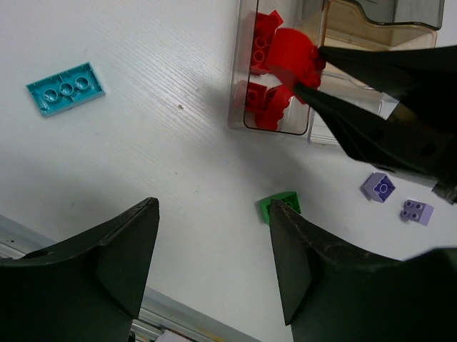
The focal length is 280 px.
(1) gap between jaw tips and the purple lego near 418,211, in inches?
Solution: roughly 16.5 in
